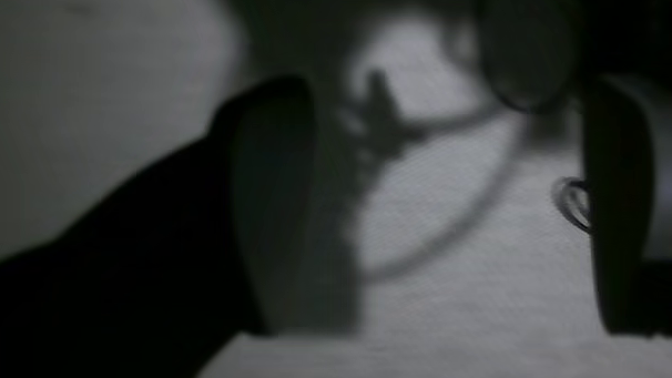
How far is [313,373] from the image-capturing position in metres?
0.262

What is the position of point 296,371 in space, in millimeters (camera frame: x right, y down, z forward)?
(-15, 76, 263)

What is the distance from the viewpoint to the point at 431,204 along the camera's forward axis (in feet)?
0.773

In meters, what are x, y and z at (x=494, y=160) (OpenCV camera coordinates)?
(0.061, -0.011, 0.226)

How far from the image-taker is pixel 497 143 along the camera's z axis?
0.224 meters

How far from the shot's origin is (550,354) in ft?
0.768

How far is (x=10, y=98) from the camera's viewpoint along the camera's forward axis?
10.63 inches

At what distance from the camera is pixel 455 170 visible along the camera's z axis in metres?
0.231

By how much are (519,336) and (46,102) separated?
0.210 metres

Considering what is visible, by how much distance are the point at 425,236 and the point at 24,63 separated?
0.563ft

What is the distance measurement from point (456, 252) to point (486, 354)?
0.044 m

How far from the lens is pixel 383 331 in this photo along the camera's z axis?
9.86 inches

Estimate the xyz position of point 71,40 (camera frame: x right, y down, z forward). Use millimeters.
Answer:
(-100, -58, 259)

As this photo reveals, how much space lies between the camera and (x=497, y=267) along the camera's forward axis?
0.234 metres

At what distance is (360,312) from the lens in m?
0.250

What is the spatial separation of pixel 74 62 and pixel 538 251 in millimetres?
196
